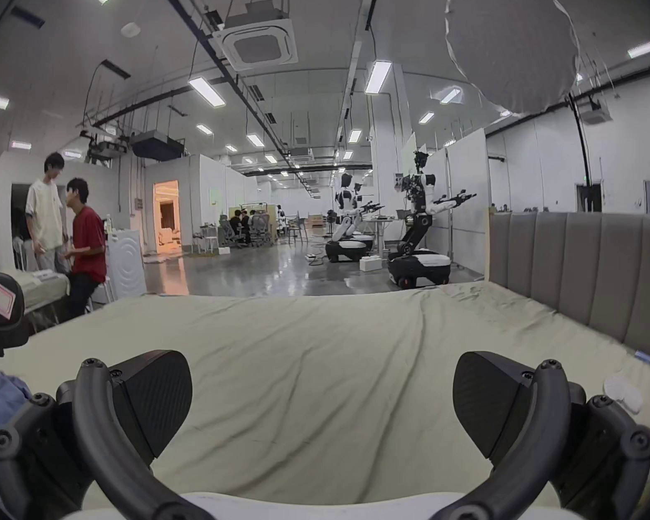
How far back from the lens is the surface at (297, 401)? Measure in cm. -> Depth: 41.2 cm.
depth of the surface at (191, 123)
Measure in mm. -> 5737 mm from the camera.
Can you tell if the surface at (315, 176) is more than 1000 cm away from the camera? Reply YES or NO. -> NO
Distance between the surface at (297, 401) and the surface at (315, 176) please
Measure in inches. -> Roughly 284.1 in.
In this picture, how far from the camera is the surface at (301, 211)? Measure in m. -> It's 7.211 m away.
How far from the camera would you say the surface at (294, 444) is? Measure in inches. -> I'd say 12.0 in.
